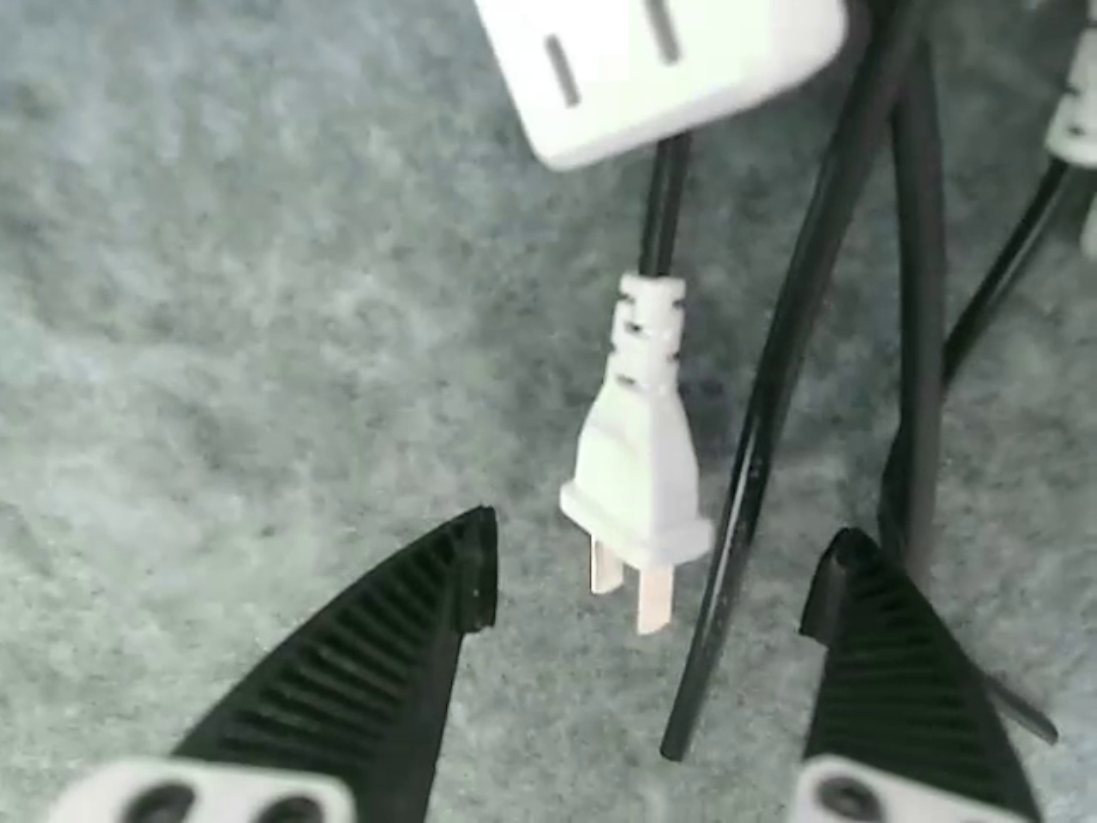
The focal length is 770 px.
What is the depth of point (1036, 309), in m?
0.111
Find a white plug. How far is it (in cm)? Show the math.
Location: (629, 496)
Opposite edges: (576, 460), (692, 448)
Span in the image = √((692 − 576)² + (460 − 448)²) = 117 px
True span ≈ 1.8 cm
Depth = focal length × true span ÷ span in the image = 770 × 1.8 ÷ 117 = 11.8 cm
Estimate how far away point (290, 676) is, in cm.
8.9
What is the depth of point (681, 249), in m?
0.109
